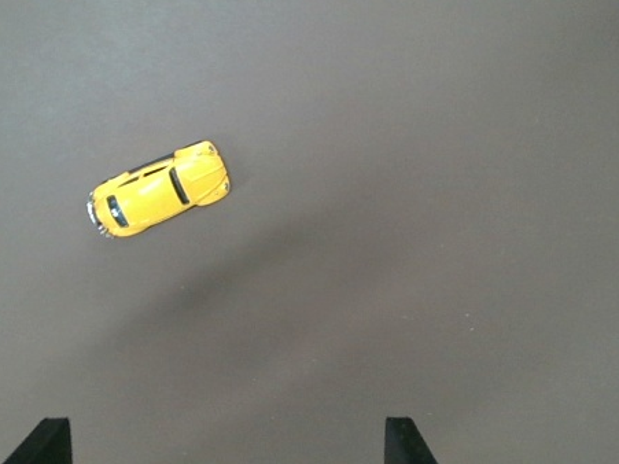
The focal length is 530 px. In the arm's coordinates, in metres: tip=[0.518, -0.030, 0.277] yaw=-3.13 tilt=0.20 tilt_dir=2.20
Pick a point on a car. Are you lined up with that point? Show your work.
Car: at (161, 190)
Where the gripper would land: (209, 219)
Error right in the image ≈ -0.035 m
Error up in the image ≈ 0.031 m
Image right, in the arm's axes = (cos(yaw), sin(yaw)) = (cos(-3.13), sin(-3.13)) = (-1.000, -0.012)
Image up, in the arm's axes = (-sin(yaw), cos(yaw)) = (0.012, -1.000)
Move = error right * image right + error up * image up = -0.035 * (-1.000, -0.012) + 0.031 * (0.012, -1.000) = (0.035, -0.031) m
New position = tip + move = (0.518, -0.030) + (0.035, -0.031) = (0.553, -0.061) m
Length of the move = sqrt(0.035^2 + (-0.031)^2) = 0.047 m
Lined up (within 0.02 m)? 0.047 >= 0.02, so no
